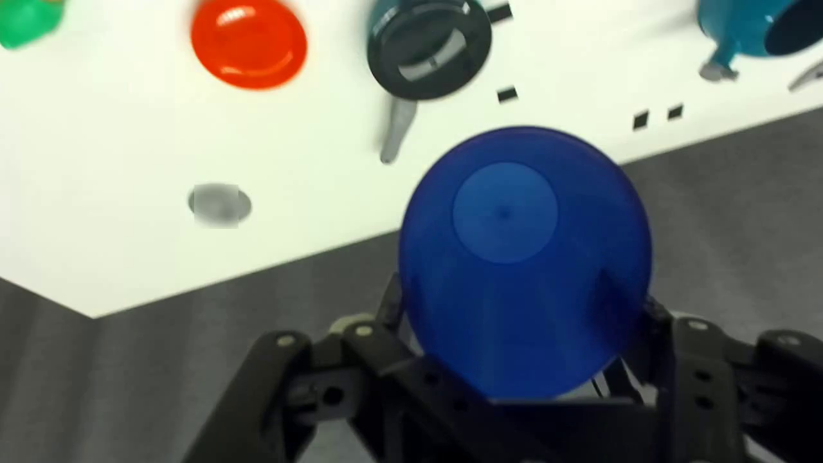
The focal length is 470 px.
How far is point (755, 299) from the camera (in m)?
1.00
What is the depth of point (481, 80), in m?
0.51
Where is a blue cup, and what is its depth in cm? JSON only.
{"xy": [527, 240], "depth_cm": 15.2}
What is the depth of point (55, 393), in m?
1.29
